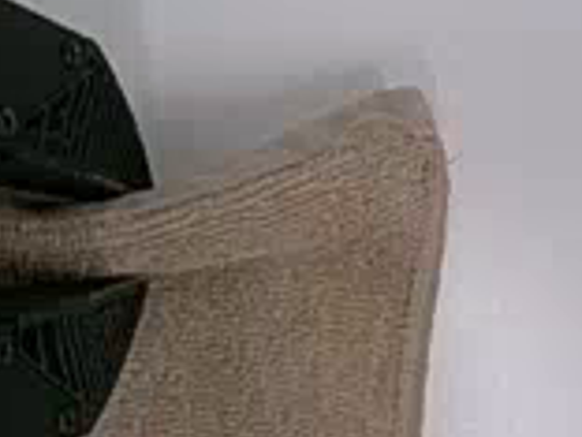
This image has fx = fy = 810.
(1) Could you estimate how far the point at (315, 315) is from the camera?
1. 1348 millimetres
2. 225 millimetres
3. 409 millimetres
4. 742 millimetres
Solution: 2.
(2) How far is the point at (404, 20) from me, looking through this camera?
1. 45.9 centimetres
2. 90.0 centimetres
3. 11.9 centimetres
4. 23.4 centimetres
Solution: 4.
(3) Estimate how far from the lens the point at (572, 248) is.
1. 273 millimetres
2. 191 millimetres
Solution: 1.
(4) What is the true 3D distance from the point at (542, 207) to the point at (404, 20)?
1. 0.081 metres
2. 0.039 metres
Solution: 1.
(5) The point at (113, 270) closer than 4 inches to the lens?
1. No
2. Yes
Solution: 1.
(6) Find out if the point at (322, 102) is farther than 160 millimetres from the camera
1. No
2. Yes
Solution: 2.
